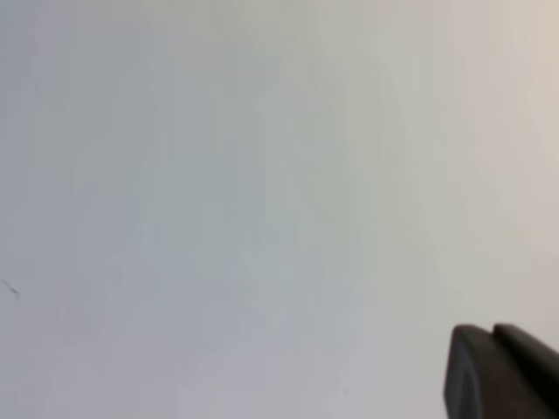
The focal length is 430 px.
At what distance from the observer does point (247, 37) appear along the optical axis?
1.061 ft

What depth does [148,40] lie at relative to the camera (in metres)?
0.318

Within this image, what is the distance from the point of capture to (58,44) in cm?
31.3

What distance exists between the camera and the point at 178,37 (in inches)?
12.56

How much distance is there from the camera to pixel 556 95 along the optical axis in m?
0.347

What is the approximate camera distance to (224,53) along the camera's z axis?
0.323 metres

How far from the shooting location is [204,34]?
321 millimetres

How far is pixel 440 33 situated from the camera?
0.335 m

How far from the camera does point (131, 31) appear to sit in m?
0.316
